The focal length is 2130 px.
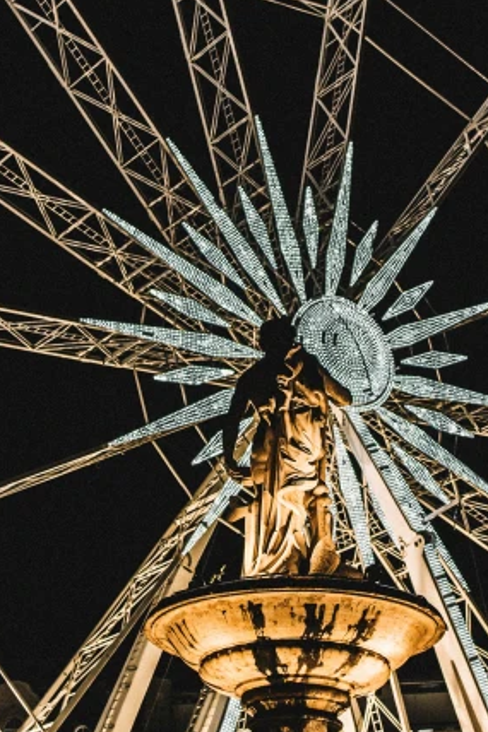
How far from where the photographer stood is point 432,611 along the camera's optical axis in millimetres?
18280

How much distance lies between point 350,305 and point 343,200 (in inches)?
53.0

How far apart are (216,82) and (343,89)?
6.03 feet

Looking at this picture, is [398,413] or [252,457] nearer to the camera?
[252,457]

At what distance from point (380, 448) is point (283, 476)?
852cm

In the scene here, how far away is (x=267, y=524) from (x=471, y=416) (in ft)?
30.7

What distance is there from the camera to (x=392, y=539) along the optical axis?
2804 centimetres

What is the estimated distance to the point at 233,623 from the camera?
58.7ft

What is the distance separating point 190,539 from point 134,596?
103cm

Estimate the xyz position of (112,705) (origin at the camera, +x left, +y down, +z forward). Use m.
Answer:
(1.68, 4.34, 27.17)

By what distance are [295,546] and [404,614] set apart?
1421 millimetres

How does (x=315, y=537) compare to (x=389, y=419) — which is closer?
(x=315, y=537)

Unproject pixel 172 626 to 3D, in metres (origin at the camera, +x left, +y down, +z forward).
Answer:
(0.61, 2.23, 18.18)

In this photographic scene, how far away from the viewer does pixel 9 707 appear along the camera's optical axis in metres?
76.0

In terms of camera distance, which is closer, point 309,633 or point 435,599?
point 309,633

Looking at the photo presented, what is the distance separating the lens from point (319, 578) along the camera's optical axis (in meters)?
17.8

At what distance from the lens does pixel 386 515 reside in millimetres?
27449

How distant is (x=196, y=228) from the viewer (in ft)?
90.8

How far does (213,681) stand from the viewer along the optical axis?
61.2 feet

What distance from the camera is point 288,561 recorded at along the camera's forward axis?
1886 centimetres

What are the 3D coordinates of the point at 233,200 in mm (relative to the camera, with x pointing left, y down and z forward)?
(135, -2180, 28080)
